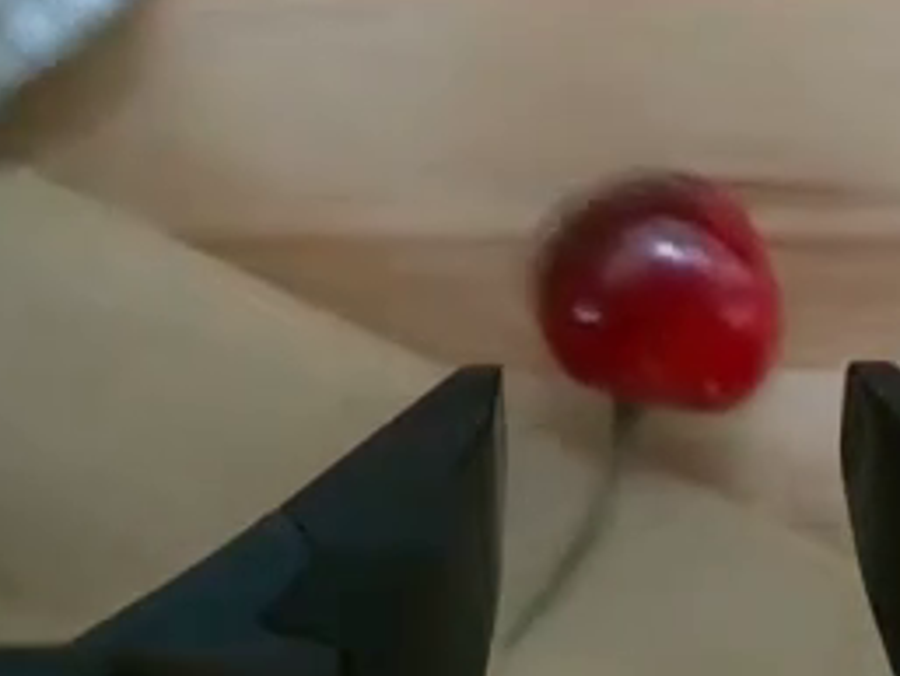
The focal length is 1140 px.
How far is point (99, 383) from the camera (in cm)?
11.4
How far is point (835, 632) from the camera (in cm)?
12.5
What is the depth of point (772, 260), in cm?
11.7
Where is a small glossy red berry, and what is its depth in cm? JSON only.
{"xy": [660, 295], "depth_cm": 10.8}
